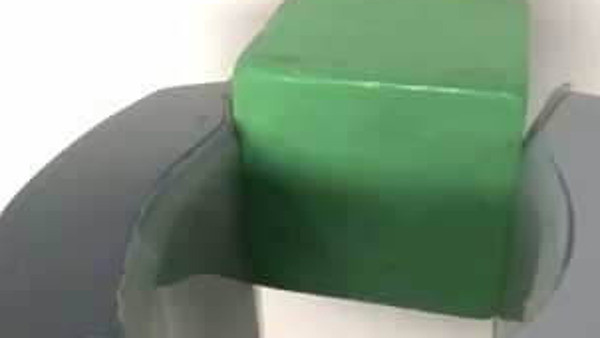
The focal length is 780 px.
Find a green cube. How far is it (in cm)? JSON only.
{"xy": [378, 94], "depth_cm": 9.8}
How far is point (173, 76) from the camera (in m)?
0.238
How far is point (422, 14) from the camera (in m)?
0.119
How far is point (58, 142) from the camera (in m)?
0.258
